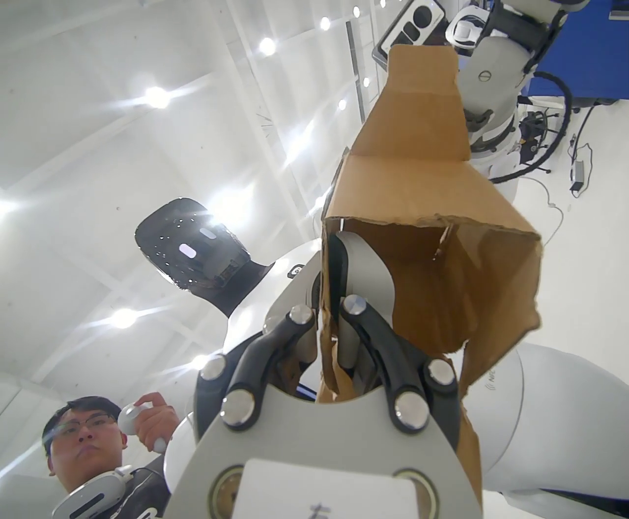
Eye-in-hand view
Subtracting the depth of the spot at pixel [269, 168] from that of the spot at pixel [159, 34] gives -1.43m.
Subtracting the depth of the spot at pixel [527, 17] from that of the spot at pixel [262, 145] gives 3.60m.
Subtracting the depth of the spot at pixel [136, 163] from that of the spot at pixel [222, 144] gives 0.58m.
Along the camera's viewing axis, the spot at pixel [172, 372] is 3.57m out.
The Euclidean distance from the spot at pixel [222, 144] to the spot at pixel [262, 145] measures 0.64m.
